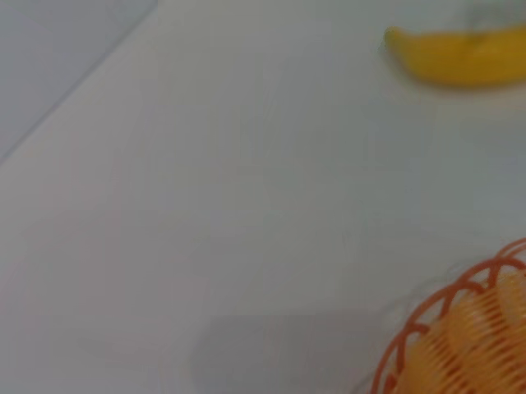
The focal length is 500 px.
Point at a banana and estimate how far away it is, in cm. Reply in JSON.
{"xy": [460, 57], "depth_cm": 36.9}
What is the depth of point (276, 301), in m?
0.283
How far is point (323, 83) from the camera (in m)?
0.406
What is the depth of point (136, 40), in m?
0.478
